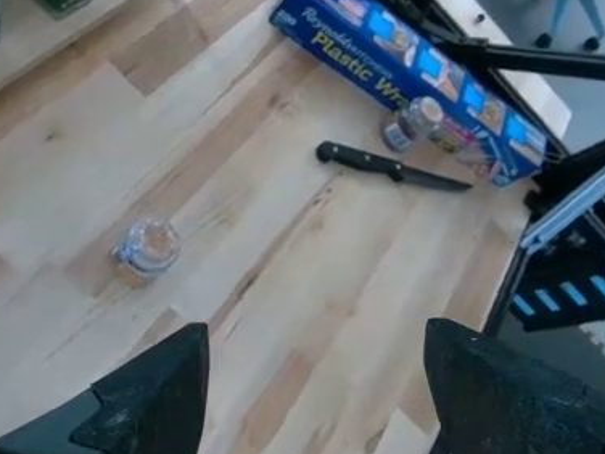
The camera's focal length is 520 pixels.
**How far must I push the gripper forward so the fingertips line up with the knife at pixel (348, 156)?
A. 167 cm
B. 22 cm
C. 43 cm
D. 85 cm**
C

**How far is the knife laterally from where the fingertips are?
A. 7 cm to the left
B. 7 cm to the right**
B

